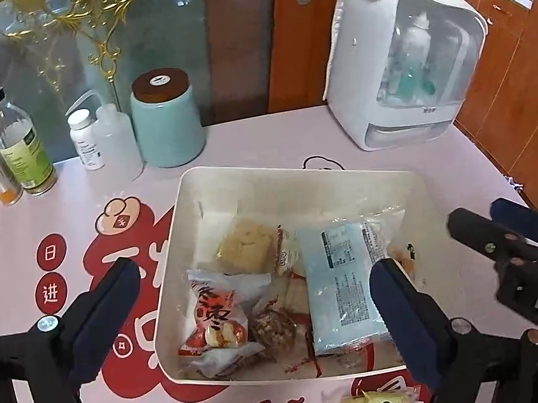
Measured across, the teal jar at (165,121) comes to 10.0 cm.
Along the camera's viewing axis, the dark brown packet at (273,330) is 28.3 cm out.
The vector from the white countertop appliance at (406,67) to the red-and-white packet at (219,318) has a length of 44.8 cm.
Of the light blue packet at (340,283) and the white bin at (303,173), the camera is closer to the light blue packet.
